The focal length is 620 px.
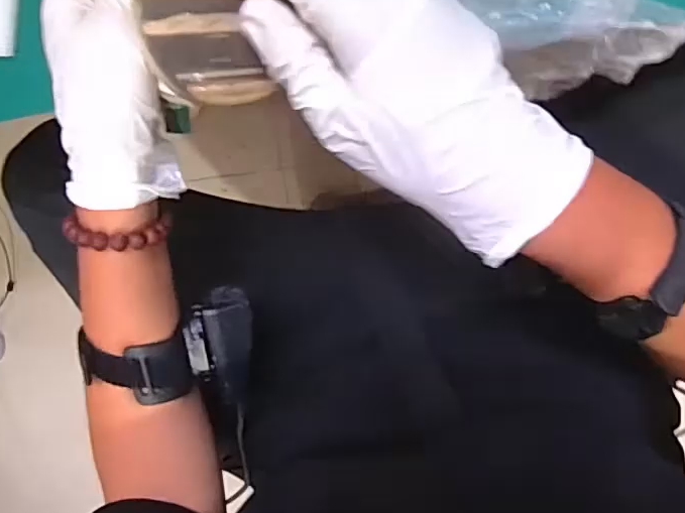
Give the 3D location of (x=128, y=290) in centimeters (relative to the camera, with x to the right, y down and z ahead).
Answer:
(-11.0, 2.1, 30.6)

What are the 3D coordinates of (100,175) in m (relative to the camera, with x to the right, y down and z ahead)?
(-0.120, -0.035, 0.289)

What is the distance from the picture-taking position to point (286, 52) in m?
0.226

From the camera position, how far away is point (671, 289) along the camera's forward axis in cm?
25.4

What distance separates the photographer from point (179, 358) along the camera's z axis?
34.5 centimetres

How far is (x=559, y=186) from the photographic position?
0.229 meters

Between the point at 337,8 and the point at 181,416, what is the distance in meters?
0.247

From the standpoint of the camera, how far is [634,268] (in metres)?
0.250

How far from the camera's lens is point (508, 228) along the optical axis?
0.235m

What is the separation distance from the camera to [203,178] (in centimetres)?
106.3

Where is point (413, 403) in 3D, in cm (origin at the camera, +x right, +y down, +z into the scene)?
(4.9, 10.8, 44.2)

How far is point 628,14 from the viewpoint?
291 mm

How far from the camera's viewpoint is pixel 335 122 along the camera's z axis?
0.751ft
